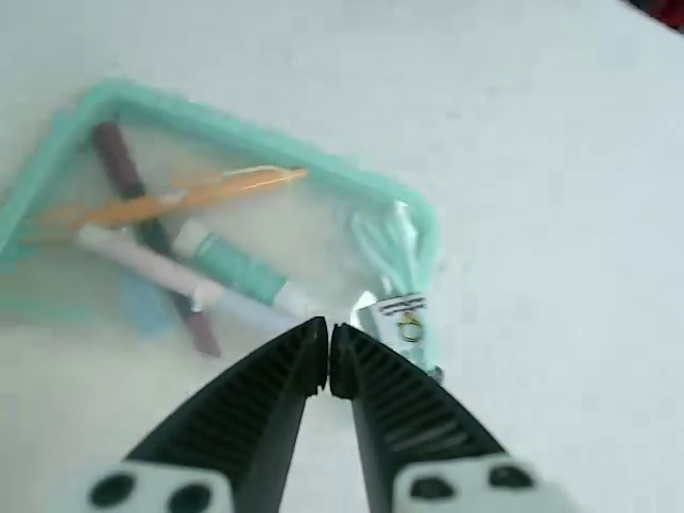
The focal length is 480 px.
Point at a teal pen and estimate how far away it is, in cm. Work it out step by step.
Pixel: (210, 253)
Edge pixels: (238, 290), (257, 260)
Apparent size = √((257 − 238)² + (290 − 260)²) = 36 px
Real size ≈ 1.9 cm
Depth = focal length × real size / apparent size = 480 × 1.9 / 36 = 25.3 cm
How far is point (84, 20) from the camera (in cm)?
26.8
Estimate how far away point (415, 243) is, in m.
0.289
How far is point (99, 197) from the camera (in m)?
0.256
